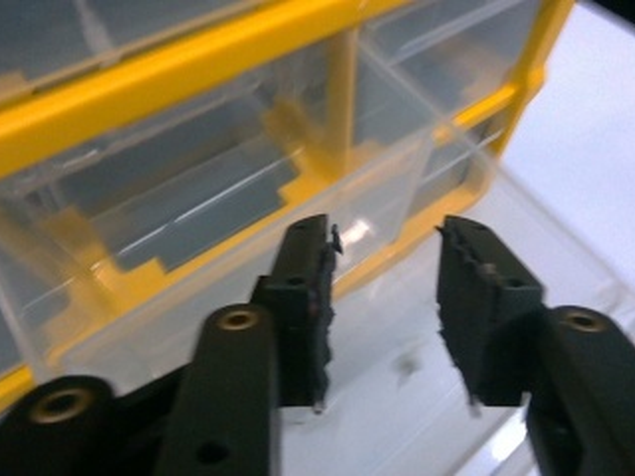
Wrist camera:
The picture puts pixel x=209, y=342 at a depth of 69 mm.
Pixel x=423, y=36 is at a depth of 151 mm.
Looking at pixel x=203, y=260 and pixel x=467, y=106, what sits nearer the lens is pixel x=203, y=260.
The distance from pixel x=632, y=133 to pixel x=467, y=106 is 261 mm.
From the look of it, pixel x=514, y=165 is 365 mm from the camera.
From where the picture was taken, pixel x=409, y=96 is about 130 mm away.
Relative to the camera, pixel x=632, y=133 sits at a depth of 380 mm.
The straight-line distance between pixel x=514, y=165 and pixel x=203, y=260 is 293 mm.
